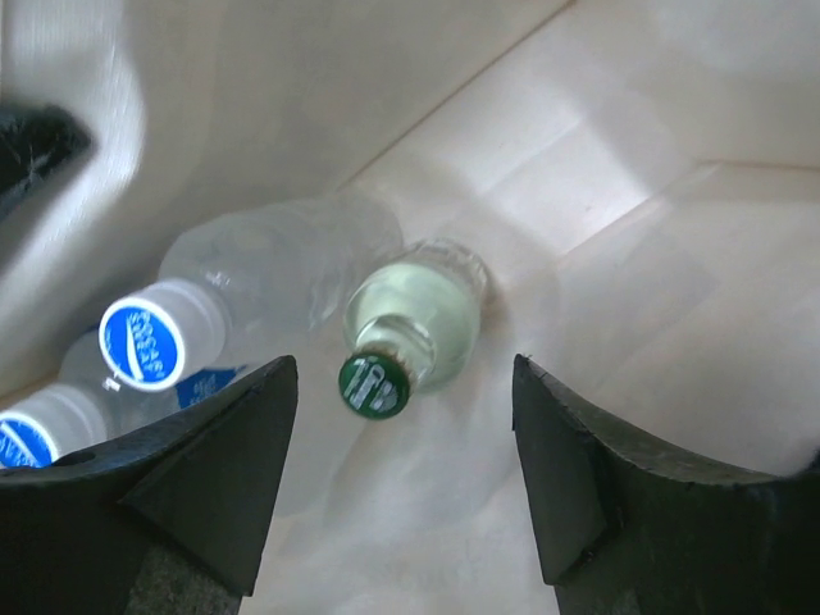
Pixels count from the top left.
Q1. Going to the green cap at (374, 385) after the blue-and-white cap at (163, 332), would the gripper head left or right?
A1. right

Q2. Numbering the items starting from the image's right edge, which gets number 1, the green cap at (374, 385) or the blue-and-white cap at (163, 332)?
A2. the green cap

